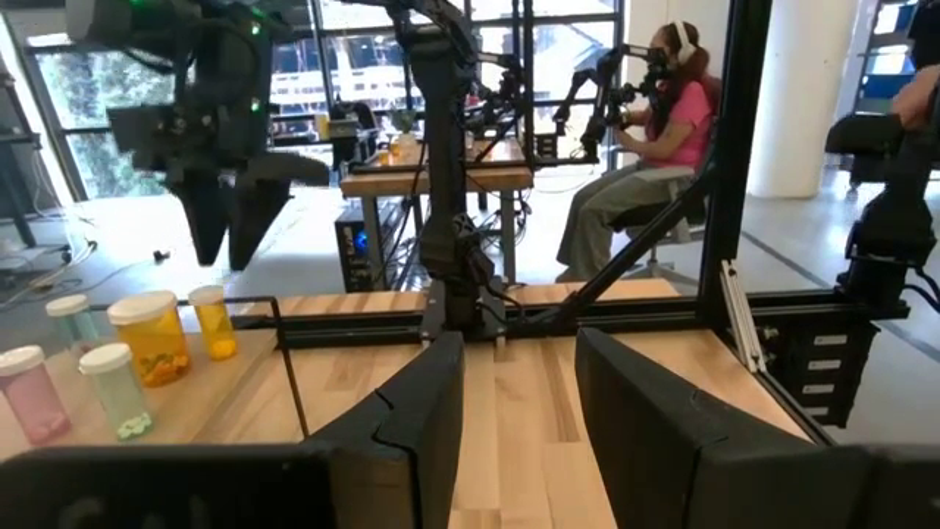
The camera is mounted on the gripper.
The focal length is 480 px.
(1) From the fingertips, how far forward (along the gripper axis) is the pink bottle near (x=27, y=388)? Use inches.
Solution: 6.5 in.
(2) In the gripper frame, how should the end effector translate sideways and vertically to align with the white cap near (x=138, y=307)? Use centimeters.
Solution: Left: 26.7 cm, then down: 9.5 cm.
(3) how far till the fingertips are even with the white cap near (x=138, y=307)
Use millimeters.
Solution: 229 mm.
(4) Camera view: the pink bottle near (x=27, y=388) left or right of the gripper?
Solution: Left.
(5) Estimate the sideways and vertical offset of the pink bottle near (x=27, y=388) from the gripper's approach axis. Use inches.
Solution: Left: 11.9 in, then down: 4.9 in.
